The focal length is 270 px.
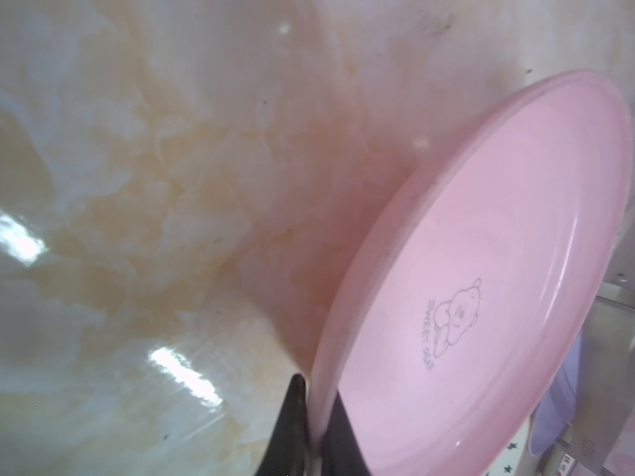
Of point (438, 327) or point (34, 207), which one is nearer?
point (34, 207)

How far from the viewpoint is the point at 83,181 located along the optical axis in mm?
73

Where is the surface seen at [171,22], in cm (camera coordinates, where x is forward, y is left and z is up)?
(7.5, 4.2, 5.8)

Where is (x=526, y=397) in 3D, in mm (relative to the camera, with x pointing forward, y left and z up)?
(176, -135, -97)

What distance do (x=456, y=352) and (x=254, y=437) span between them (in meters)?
0.113

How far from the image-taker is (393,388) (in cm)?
12.8

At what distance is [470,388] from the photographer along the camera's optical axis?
0.171m

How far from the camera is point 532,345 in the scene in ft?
0.583

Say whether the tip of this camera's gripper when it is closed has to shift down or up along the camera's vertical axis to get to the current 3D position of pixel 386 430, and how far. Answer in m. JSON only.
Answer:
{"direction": "down", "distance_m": 0.040}

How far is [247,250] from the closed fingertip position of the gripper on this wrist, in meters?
0.053

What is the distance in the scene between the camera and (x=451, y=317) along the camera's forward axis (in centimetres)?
13.6

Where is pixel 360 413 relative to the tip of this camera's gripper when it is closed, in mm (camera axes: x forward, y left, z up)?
(24, -22, -21)

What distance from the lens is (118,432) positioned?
3.71 inches

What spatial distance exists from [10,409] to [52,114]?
8.2cm

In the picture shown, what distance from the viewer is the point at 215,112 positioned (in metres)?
0.087

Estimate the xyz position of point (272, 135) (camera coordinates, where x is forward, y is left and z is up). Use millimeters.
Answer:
(98, 17, 35)

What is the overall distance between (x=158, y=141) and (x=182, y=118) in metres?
0.010

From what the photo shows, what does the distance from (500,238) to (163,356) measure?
0.158 meters

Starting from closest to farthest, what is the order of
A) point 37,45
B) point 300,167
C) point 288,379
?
point 37,45 < point 300,167 < point 288,379

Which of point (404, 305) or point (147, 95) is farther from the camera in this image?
point (404, 305)

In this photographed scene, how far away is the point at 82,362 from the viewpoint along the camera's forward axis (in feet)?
0.274

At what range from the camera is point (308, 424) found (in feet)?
0.237

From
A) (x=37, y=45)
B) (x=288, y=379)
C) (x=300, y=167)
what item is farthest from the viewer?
(x=288, y=379)

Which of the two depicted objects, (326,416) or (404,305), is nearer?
(326,416)

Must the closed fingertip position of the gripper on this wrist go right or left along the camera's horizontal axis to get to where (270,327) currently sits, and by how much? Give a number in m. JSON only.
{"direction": "left", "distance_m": 0.018}

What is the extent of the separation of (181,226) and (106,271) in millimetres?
25

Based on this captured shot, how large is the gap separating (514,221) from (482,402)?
0.381ft
